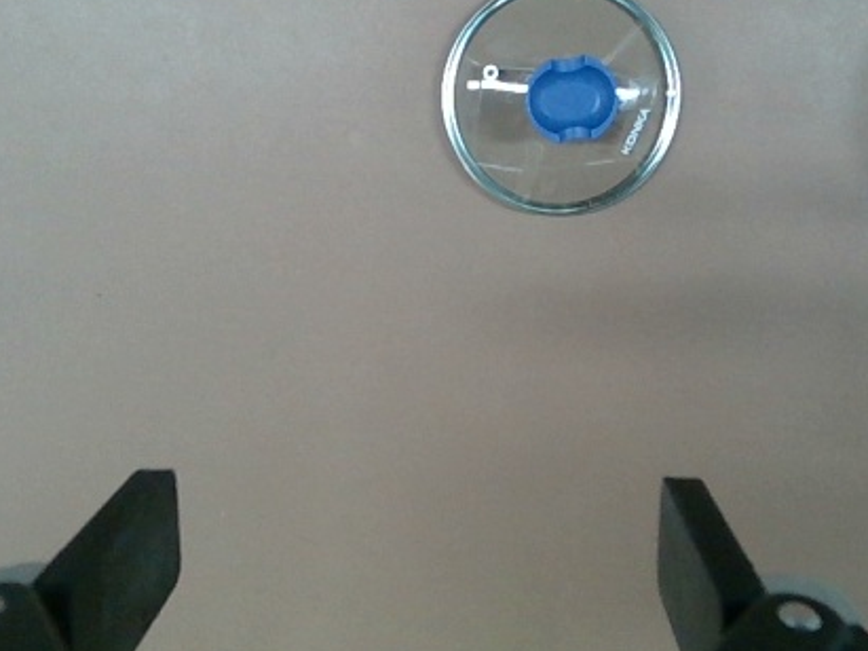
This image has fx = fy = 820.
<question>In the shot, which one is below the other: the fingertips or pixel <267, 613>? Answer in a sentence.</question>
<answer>Pixel <267, 613> appears below the fingertips in the shot.</answer>
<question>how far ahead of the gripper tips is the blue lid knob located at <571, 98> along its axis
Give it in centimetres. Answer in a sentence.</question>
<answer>The forward offset of the blue lid knob located at <571, 98> from the gripper's fingertips along the tool axis is 39.9 cm.</answer>
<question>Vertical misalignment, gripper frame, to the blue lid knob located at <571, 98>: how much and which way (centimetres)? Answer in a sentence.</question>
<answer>Seen from the wrist camera, the blue lid knob located at <571, 98> sits off the gripper axis vertically, at 10.6 cm up.</answer>
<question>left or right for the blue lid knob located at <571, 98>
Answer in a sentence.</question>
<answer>The blue lid knob located at <571, 98> lies to the gripper's right.</answer>
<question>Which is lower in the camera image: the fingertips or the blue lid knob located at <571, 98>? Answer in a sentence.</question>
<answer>The fingertips are lower in the camera image.</answer>
